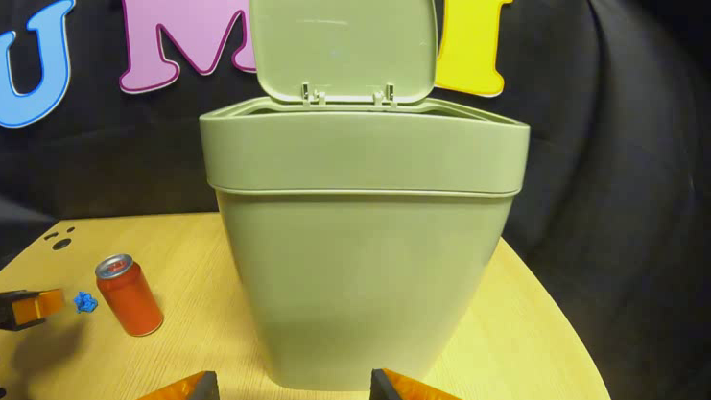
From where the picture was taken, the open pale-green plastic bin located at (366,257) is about 17 cm away.
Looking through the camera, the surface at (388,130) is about 14 cm away.
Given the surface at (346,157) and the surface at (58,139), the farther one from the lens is the surface at (58,139).
